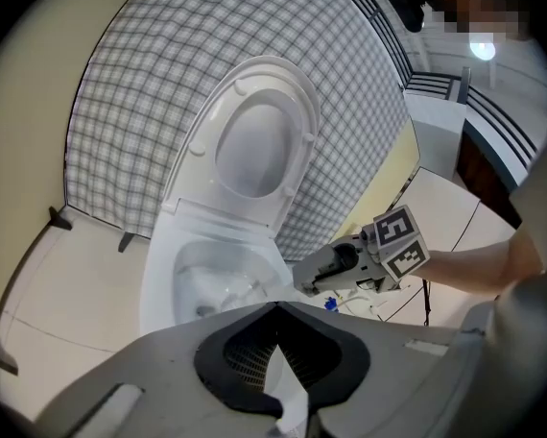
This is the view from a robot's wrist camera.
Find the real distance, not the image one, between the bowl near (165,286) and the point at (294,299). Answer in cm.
28.5
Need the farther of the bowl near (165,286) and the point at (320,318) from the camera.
bowl near (165,286)
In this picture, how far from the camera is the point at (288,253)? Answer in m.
1.123
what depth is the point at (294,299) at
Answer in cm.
33.2
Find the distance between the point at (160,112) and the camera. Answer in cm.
40.2
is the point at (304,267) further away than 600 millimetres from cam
no
